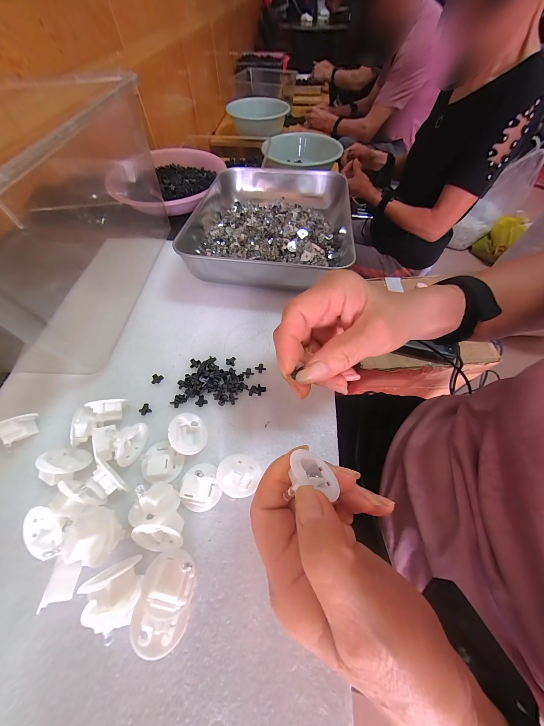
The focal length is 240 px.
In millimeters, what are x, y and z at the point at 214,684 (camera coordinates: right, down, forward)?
(-33, 184, 137)

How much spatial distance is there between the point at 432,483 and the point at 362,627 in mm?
225

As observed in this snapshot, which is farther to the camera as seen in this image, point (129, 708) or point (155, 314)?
point (155, 314)

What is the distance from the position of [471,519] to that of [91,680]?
12.07 inches

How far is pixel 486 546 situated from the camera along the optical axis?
210 millimetres

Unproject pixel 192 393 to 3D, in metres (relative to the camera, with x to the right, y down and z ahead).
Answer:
(-0.074, 0.029, 0.222)

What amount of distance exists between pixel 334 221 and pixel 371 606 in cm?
47.0

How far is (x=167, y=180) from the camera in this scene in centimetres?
38.8

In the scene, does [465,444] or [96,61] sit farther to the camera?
[96,61]

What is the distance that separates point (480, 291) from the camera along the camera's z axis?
21.7 cm

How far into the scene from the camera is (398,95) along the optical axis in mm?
1074

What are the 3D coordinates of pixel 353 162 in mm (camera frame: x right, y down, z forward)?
(241, -591, 708)

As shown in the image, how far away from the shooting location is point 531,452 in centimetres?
18.0

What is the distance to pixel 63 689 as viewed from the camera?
135 millimetres

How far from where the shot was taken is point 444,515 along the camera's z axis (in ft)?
0.782

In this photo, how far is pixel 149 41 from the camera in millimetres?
878

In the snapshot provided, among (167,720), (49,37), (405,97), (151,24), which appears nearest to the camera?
(167,720)

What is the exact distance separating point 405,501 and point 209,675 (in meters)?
0.231

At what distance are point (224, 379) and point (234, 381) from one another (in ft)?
0.049

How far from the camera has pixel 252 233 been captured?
0.998ft

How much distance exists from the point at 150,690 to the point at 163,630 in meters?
0.032

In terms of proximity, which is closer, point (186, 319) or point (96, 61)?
point (186, 319)

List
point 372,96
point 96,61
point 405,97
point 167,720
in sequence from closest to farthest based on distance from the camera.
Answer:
point 167,720
point 96,61
point 405,97
point 372,96
